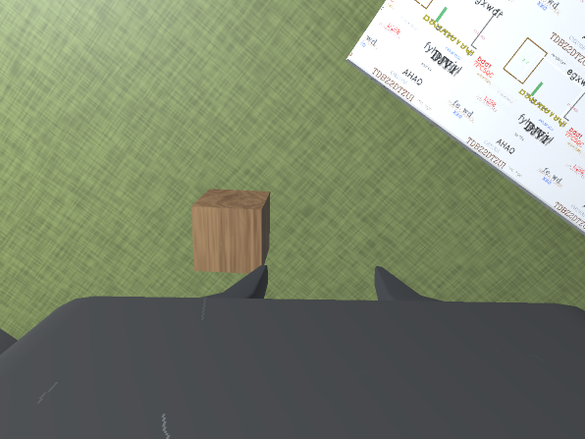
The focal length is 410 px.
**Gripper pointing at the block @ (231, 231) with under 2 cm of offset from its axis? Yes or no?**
No

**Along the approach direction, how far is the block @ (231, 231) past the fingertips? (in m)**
Approximately 0.055 m

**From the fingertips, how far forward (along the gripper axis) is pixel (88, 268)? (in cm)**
Approximately 8.9 cm

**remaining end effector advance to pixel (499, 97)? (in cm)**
Approximately 6.6 cm

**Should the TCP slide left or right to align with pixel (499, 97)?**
Right

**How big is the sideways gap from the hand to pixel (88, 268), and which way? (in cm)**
Left 13.6 cm

